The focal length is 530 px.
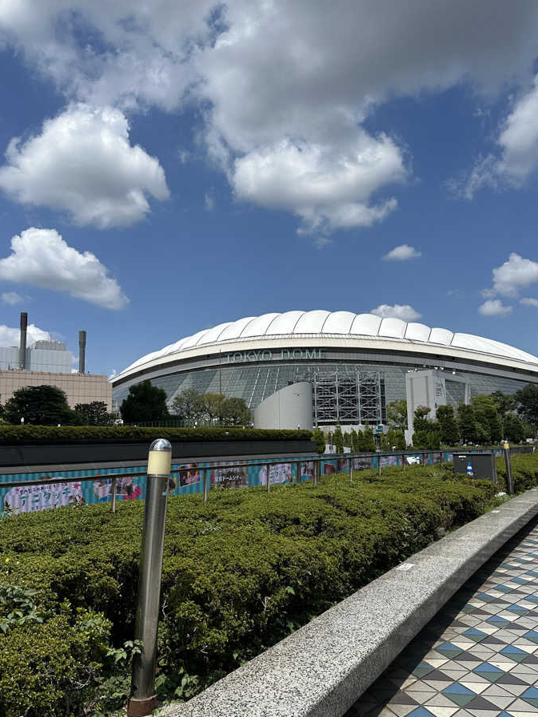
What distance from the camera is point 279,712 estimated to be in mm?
2360

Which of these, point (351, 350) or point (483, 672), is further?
point (351, 350)

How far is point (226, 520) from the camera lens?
16.3 feet

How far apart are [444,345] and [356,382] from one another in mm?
14706

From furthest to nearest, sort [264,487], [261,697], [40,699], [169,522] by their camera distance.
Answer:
[264,487] → [169,522] → [261,697] → [40,699]

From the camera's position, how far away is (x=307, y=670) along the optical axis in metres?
2.79

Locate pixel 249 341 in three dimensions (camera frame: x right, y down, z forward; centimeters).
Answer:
(-221, -196, 6219)

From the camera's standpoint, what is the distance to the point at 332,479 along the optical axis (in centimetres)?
990

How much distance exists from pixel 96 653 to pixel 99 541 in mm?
1452

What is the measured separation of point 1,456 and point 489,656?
16.9 meters

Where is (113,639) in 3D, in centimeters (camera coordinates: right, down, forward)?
(-101, 183, 345)

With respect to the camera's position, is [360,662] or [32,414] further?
[32,414]

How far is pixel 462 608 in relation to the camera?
5.04 m

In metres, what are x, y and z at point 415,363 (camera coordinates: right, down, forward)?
(17.30, 0.66, 61.99)

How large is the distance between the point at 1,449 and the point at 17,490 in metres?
12.3

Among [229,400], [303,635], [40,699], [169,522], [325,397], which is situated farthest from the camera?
[325,397]

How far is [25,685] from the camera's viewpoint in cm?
202

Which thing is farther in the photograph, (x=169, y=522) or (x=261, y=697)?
(x=169, y=522)

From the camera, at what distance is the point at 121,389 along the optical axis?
258 ft

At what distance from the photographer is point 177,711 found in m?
2.39

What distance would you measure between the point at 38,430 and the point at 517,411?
50.4m

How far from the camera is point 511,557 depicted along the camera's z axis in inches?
280

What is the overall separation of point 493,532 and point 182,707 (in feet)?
17.0
